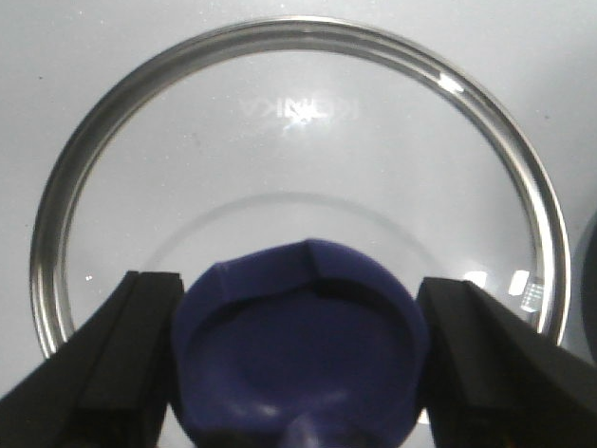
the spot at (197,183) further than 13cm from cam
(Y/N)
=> Y.
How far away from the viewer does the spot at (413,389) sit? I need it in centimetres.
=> 9.2cm.
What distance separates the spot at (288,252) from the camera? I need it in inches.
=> 3.6in.
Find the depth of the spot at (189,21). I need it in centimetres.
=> 21.8cm.
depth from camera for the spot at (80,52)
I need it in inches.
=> 8.6in.
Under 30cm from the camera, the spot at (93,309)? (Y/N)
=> Y.
